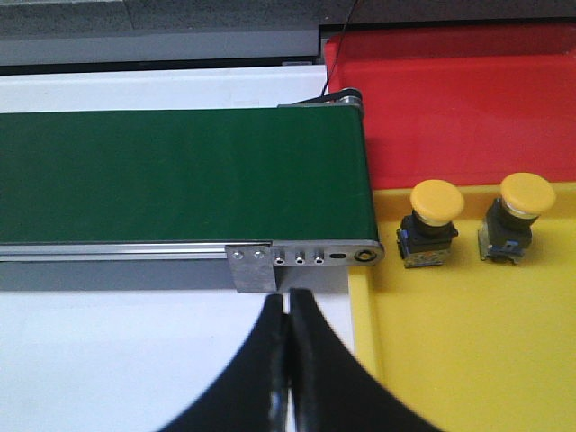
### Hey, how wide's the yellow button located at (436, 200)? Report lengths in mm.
36

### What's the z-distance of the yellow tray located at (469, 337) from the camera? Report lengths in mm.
335

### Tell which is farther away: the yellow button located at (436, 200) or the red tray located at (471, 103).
red tray

